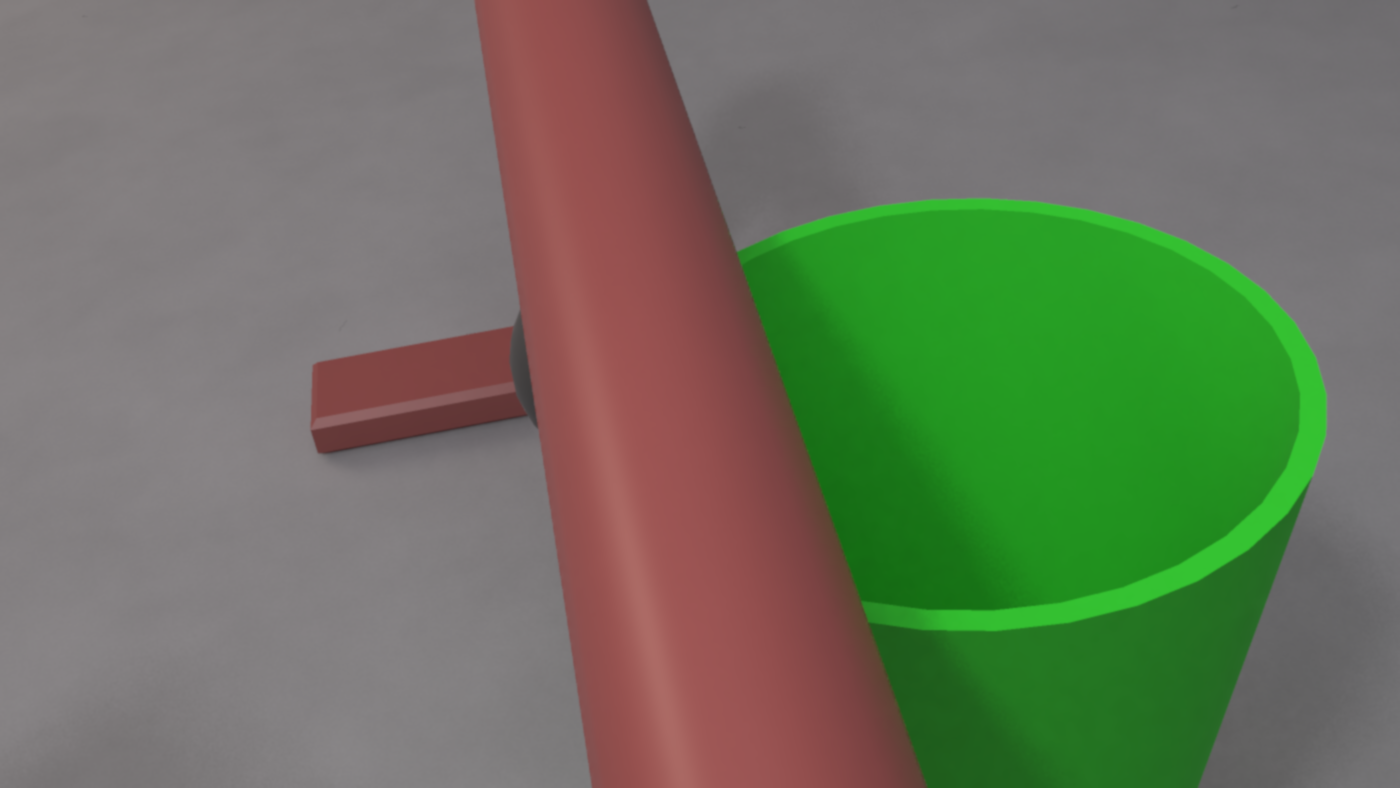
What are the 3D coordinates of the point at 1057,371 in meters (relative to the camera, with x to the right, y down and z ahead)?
(0.053, -0.003, 0.248)

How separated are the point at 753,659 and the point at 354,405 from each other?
1.068 feet

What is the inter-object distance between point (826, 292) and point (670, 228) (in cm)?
6.2

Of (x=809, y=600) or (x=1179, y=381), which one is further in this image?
(x=1179, y=381)

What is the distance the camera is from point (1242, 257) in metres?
0.474

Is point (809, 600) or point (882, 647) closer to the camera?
point (809, 600)

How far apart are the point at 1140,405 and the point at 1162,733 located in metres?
0.058

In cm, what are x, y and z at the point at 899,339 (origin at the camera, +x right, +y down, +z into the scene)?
(3.0, -0.8, 25.1)

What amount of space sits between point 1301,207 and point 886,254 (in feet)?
0.953

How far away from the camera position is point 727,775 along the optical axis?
0.123 metres

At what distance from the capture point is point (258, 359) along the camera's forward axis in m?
0.486

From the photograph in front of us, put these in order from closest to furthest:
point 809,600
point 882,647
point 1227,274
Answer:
point 809,600 → point 882,647 → point 1227,274

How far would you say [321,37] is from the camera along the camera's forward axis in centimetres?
66.1

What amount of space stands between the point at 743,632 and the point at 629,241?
6.2 centimetres

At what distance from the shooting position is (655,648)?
0.447ft

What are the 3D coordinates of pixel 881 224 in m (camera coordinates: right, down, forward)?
(0.026, -0.025, 0.242)

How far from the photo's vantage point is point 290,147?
589mm

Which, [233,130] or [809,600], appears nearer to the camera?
[809,600]

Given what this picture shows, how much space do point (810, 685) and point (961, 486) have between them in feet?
0.450

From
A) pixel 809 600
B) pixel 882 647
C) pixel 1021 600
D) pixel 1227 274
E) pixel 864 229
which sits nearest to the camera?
pixel 809 600

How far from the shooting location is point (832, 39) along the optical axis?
611mm

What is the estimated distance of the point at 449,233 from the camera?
20.90 inches

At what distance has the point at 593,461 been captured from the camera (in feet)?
0.518
